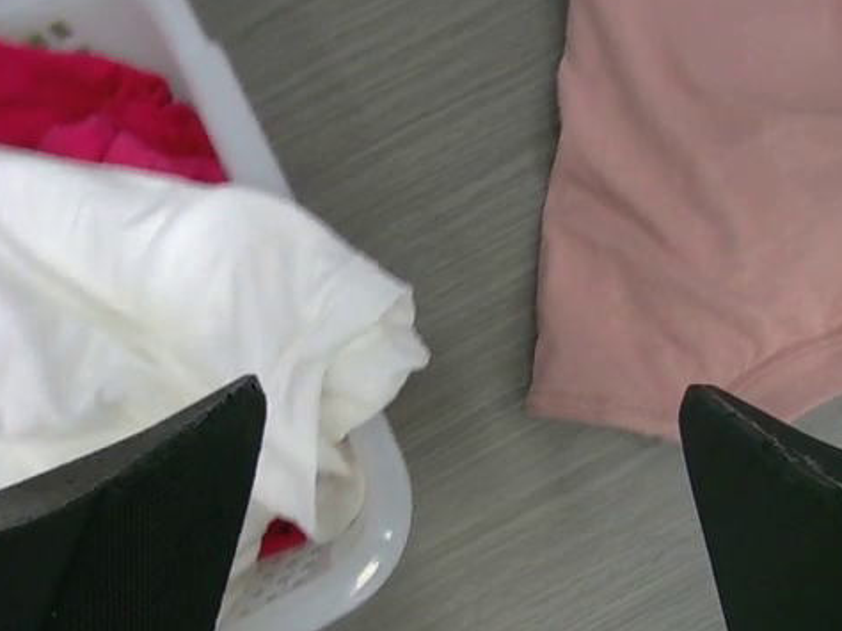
- Does a 38 cm forward stroke of the gripper carry the fingertips past the red cloth at (95,109)?
= yes
- Determine which of the white cloth at (98,297) and the white basket at (111,2) is farther from the gripper's fingertips and name it.
= white basket
- Which way must the red cloth at (95,109) move to be centred horizontally in the photo, right or left?
= right
- With respect to the red cloth at (95,109), does the white basket at (111,2) appear down or up in the frame?
= up
